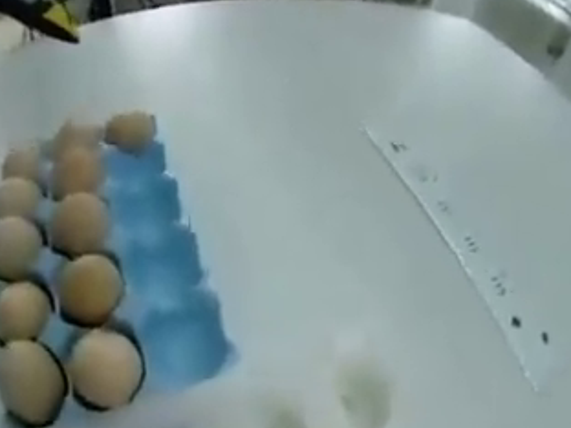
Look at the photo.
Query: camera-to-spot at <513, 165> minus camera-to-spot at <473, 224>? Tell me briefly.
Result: It's 0.084 m deeper.
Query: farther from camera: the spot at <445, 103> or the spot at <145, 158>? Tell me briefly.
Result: The spot at <445, 103> is deeper.
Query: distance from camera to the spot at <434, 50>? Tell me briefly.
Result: Looks like 0.613 m.
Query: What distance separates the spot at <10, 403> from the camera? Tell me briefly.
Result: I'd estimate 0.140 m.
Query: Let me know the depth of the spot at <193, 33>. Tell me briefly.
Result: Looks like 0.513 m.
